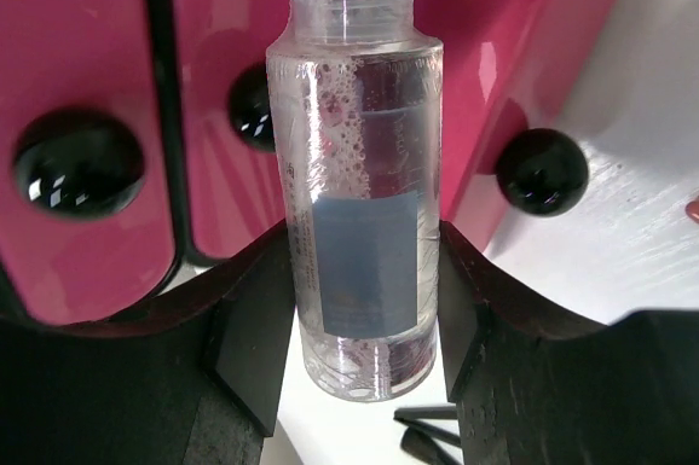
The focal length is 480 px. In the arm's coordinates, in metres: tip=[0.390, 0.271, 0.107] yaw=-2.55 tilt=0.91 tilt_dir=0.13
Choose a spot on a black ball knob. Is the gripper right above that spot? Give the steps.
Black ball knob: pixel (542, 174)
Spot straight below the gripper: (461, 185)
Offset right in the picture ~ 0.024 m
Offset up in the picture ~ 0.011 m
Picture right, in the arm's axes = (cos(yaw), sin(yaw)) = (cos(-2.55), sin(-2.55)) = (-0.830, -0.558)
Picture up, in the arm's axes = (-sin(yaw), cos(yaw)) = (0.558, -0.830)
Move = offset right * picture right + offset up * picture up = 0.024 * (-0.830, -0.558) + 0.011 * (0.558, -0.830) = (-0.014, -0.023) m
Target = tip + move = (0.390, 0.271) + (-0.014, -0.023) = (0.376, 0.248) m
Distance to move = sqrt((-0.014)**2 + (-0.023)**2) = 0.027 m
Lined up (within 0.02 m)? 0.027 >= 0.02, so no
